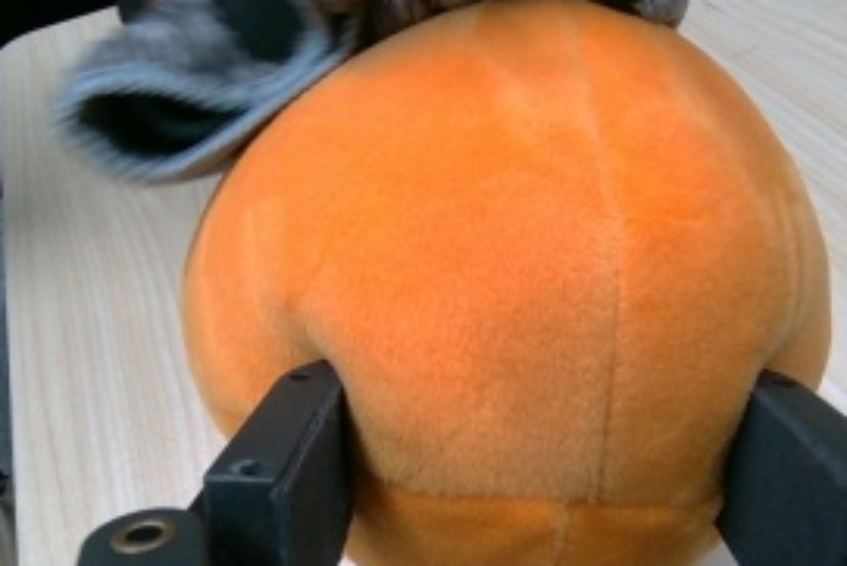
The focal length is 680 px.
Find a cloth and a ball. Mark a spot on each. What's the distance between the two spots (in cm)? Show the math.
Cloth: at (192, 89), depth: about 11.7 cm
Ball: at (523, 248), depth: about 7.7 cm
Difference in the image plane: about 6.4 cm
Depth difference = 11.7 - 7.7 = 4.0 cm
Straight-line distance = sqrt(difference in the image plane^2 + depth difference^2) = sqrt(6.4^2 + 4.0^2) = 7.5 cm
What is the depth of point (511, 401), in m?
0.079
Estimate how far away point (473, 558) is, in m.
0.086
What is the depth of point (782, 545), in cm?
7.9
